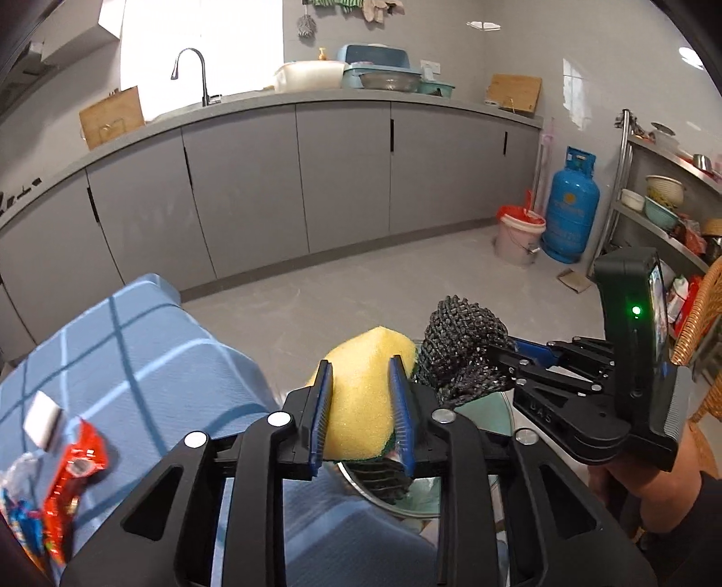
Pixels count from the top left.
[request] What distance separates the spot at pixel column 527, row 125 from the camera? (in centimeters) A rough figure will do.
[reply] ~129 cm.
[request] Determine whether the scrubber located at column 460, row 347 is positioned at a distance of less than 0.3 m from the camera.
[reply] Yes.
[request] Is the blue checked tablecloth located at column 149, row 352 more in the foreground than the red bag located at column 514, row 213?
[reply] Yes.
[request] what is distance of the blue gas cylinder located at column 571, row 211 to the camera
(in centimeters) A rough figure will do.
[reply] ~113 cm.
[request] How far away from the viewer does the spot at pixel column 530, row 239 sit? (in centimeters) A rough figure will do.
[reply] ~114 cm.
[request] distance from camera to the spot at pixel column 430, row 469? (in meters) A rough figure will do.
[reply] ~0.06 m.
